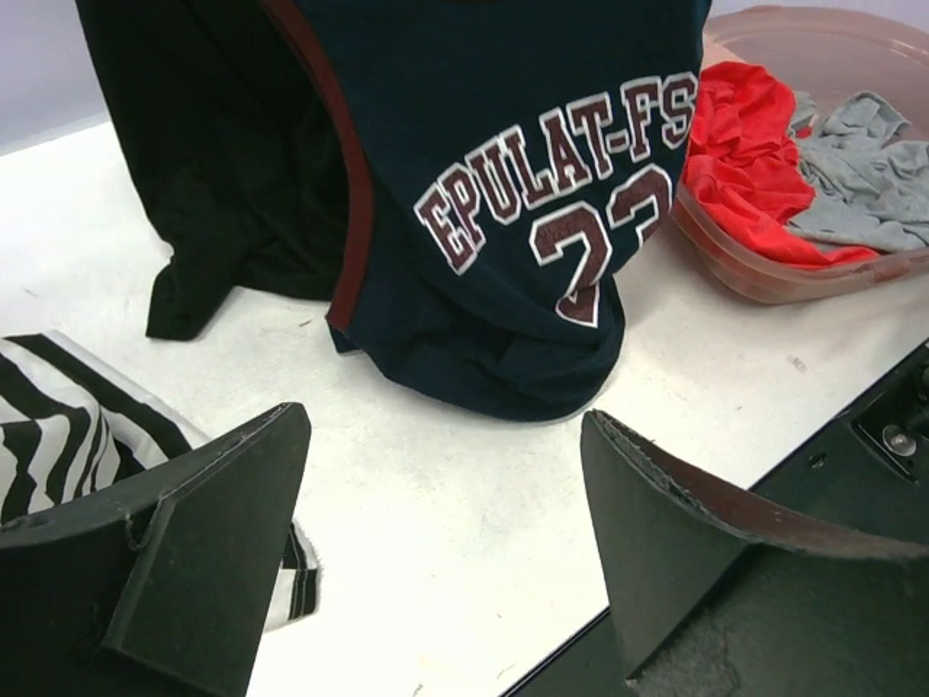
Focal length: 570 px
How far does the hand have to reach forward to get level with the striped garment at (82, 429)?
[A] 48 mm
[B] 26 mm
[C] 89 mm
C
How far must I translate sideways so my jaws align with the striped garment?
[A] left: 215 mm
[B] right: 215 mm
A
